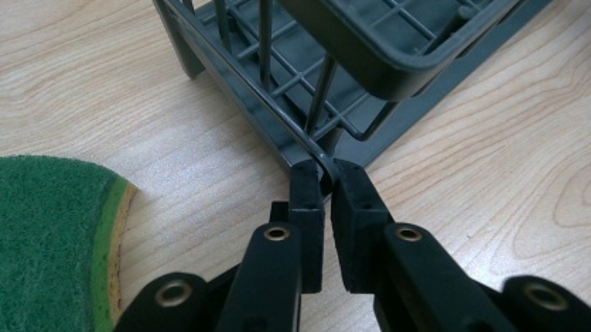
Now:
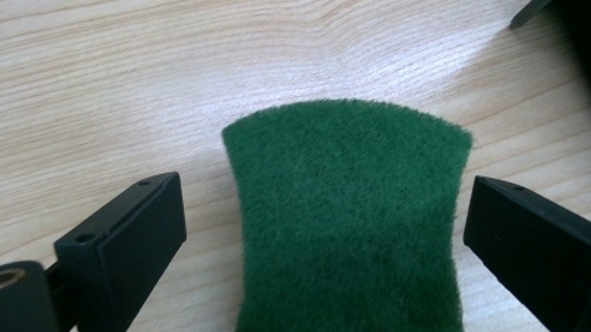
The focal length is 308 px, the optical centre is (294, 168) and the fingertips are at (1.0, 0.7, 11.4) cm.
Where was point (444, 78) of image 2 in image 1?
[139, 125]
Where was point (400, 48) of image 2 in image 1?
[100, 107]
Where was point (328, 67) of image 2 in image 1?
[31, 132]
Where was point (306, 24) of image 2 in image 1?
[10, 99]
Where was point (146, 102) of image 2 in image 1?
out of view
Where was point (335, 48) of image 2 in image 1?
[39, 115]
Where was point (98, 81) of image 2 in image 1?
out of view
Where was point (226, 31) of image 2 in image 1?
out of view
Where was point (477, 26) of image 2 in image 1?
[166, 80]
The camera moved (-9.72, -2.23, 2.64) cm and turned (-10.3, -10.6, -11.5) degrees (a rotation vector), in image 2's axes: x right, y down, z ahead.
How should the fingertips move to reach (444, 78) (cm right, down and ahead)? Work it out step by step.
Same point in image 1: (139, 125)
Lens distortion: small
Without the rotation = (139, 125) rotated by (10.3, 10.6, 11.5) degrees = (216, 47)
Parallax in x = 216 - 444 = -228 px
Pixels from centre = 216 - 294 = -78 px
Depth = (focal length * move right - pixels from centre * move ahead) / parallax = (308 * (-9.72) - (-78) * 2.64) / (-228) = (-2993.76 - (-205.92)) / (-228) = -2787.84 / (-228) = 12.2 cm
Right of the camera = (x - centre x) * depth / focal length = (444 - 294) * 12.2 / 308 = 5.9 cm
Down from the camera = (y - centre y) * depth / focal length = (78 - 168) * 12.2 / 308 = -3.6 cm
From the fingertips = (right, down, depth) - fingertips = (5.9, -3.6, 12.2) - (1.0, 0.7, 11.4) = (4.9, -4.3, 0.8) cm
If I closed now, would that point be between the fingertips? no
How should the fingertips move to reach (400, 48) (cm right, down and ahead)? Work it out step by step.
Same point in image 1: (100, 107)
Lens distortion: small
Without the rotation = (100, 107) rotated by (10.3, 10.6, 11.5) degrees = (183, 24)
Parallax in x = 183 - 400 = -217 px
Pixels from centre = 183 - 294 = -111 px
Depth = (focal length * move right - pixels from centre * move ahead) / parallax = (308 * (-9.72) - (-111) * 2.64) / (-217) = (-2993.76 - (-293.04)) / (-217) = -2700.72 / (-217) = 12.4 cm
Right of the camera = (x - centre x) * depth / focal length = (400 - 294) * 12.4 / 308 = 4.3 cm
Down from the camera = (y - centre y) * depth / focal length = (48 - 168) * 12.4 / 308 = -4.8 cm
From the fingertips = (right, down, depth) - fingertips = (4.3, -4.8, 12.4) - (1.0, 0.7, 11.4) = (3.3, -5.5, 1.0) cm
If I closed now, would that point be between the fingertips? no
